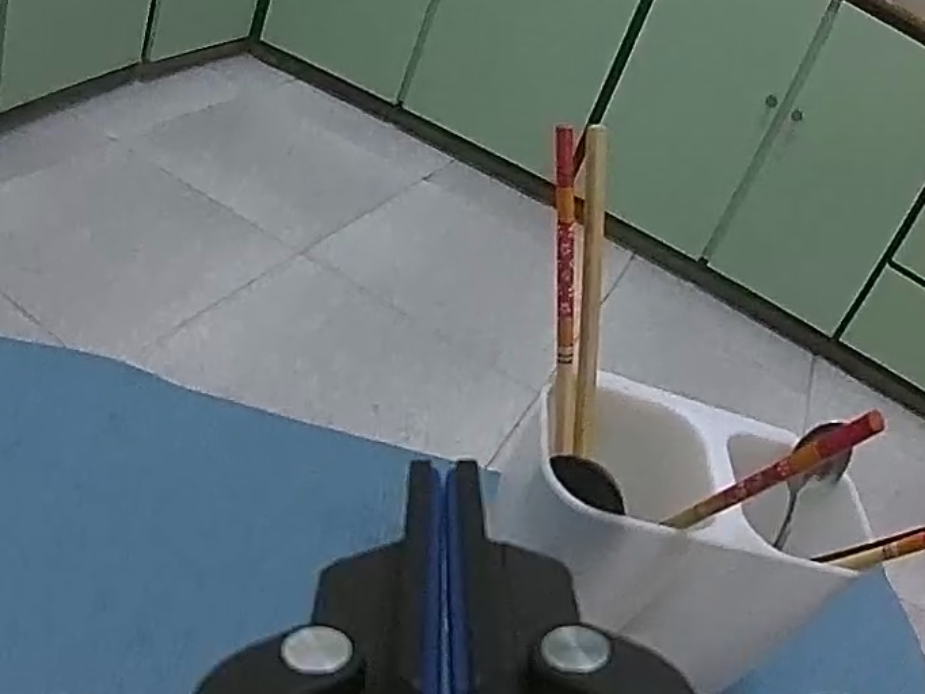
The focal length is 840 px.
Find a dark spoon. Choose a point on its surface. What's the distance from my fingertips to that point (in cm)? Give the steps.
Where the fingertips would meet: pixel (437, 504), depth ≈ 13.1 cm
Dark spoon: pixel (589, 481), depth ≈ 28.0 cm
Ahead = object depth - fingertip depth = 28.0 - 13.1 = 14.9 cm
Right of the fingertips ≈ 5.2 cm
Down from the fingertips ≈ 3.3 cm
Total distance = √(ahead² + right² + down²) = √(14.9² + 5.2² + 3.3²) = 16.1 cm
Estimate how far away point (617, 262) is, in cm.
187.0
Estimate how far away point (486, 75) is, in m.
1.93
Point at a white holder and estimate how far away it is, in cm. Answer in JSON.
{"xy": [650, 549], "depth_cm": 27.4}
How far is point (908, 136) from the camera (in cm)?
153.8
